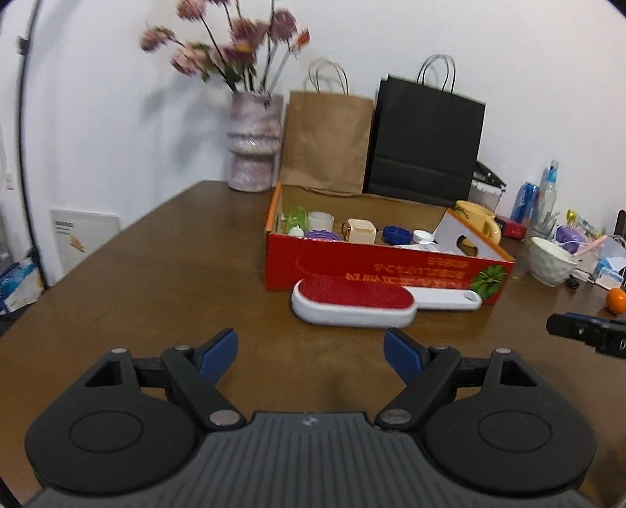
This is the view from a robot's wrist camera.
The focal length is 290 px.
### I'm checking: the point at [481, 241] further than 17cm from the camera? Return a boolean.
True

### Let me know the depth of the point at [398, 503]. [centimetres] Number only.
3.4

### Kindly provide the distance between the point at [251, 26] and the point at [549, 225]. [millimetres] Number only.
883

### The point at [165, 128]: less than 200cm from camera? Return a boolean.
True

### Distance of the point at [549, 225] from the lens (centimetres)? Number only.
61.8

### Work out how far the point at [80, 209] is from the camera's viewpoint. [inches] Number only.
33.0

